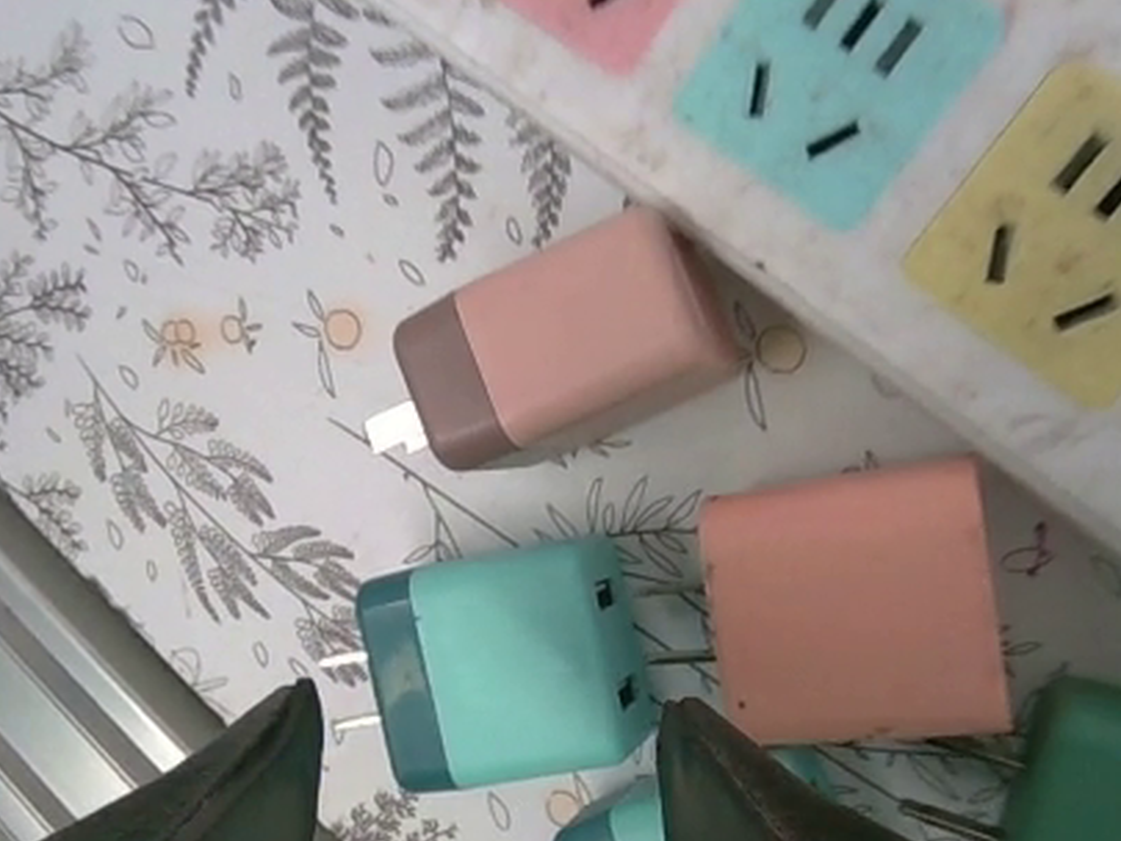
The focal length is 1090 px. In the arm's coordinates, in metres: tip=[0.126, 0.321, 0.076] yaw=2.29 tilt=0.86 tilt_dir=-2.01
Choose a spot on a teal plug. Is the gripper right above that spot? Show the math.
Teal plug: at (510, 662)
Spot straight below the gripper: (590, 671)
Gap right in the picture ≈ -0.014 m
Gap up in the picture ≈ 0.001 m
Picture right, in the arm's axes = (cos(yaw), sin(yaw)) = (cos(2.29), sin(2.29)) = (-0.659, 0.752)
Picture up, in the arm's axes = (-sin(yaw), cos(yaw)) = (-0.752, -0.659)
Move = gap right * picture right + gap up * picture up = -0.014 * (-0.659, 0.752) + 0.001 * (-0.752, -0.659) = (0.008, -0.011) m
Target = tip + move = (0.126, 0.321) + (0.008, -0.011) = (0.134, 0.310) m
Length of the move = sqrt(0.008^2 + (-0.011)^2) = 0.014 m
Lined up (within 0.02 m)? 0.014 < 0.02, so yes
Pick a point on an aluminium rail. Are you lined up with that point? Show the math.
Aluminium rail: at (131, 662)
Spot straight below the gripper: (590, 671)
Gap right in the picture ≈ -0.125 m
Gap up in the picture ≈ -0.011 m
Picture right, in the arm's axes = (cos(yaw), sin(yaw)) = (cos(2.29), sin(2.29)) = (-0.659, 0.752)
Picture up, in the arm's axes = (-sin(yaw), cos(yaw)) = (-0.752, -0.659)
Move = gap right * picture right + gap up * picture up = -0.125 * (-0.659, 0.752) + (-0.011) * (-0.752, -0.659) = (0.091, -0.087) m
Target = tip + move = (0.126, 0.321) + (0.091, -0.087) = (0.217, 0.234) m
Length of the move = sqrt(0.091^2 + (-0.087)^2) = 0.126 m
Lined up (within 0.02 m)? 0.126 >= 0.02, so no
